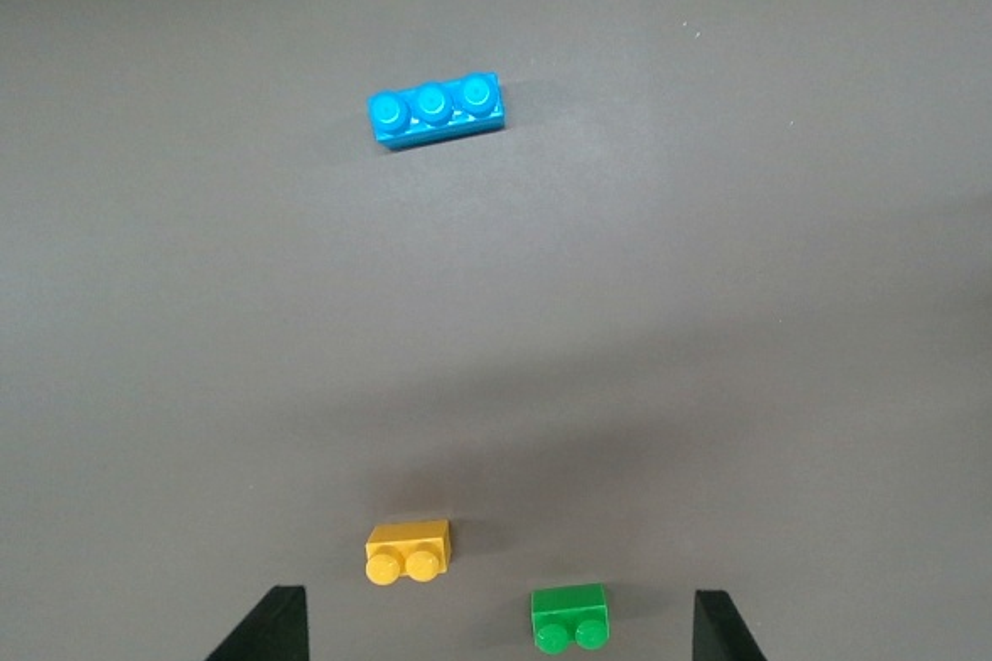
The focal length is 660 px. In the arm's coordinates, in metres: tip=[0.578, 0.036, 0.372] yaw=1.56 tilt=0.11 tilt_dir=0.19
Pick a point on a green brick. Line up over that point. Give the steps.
Green brick: pixel (567, 614)
Spot straight below the gripper: (522, 343)
Offset right in the picture: about 0.032 m
Offset up in the picture: about -0.222 m
Picture right, in the arm's axes = (cos(yaw), sin(yaw)) = (cos(1.56), sin(1.56)) = (0.011, 1.000)
Picture up, in the arm's axes = (-sin(yaw), cos(yaw)) = (-1.000, 0.011)
Move = offset right * picture right + offset up * picture up = 0.032 * (0.011, 1.000) + (-0.222) * (-1.000, 0.011) = (0.222, 0.030) m
New position = tip + move = (0.578, 0.036) + (0.222, 0.030) = (0.800, 0.066) m
Distance to move = sqrt(0.222^2 + 0.030^2) = 0.224 m
Lined up already (within 0.02 m)? 0.224 >= 0.02, so no
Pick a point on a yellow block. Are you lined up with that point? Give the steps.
Yellow block: pixel (414, 550)
Spot straight below the gripper: (522, 343)
Offset right in the picture: about -0.090 m
Offset up in the picture: about -0.157 m
Picture right, in the arm's axes = (cos(yaw), sin(yaw)) = (cos(1.56), sin(1.56)) = (0.011, 1.000)
Picture up, in the arm's axes = (-sin(yaw), cos(yaw)) = (-1.000, 0.011)
Move = offset right * picture right + offset up * picture up = -0.090 * (0.011, 1.000) + (-0.157) * (-1.000, 0.011) = (0.156, -0.092) m
New position = tip + move = (0.578, 0.036) + (0.156, -0.092) = (0.734, -0.056) m
Distance to move = sqrt(0.156^2 + (-0.092)^2) = 0.181 m
Lined up (within 0.02 m)? 0.181 >= 0.02, so no
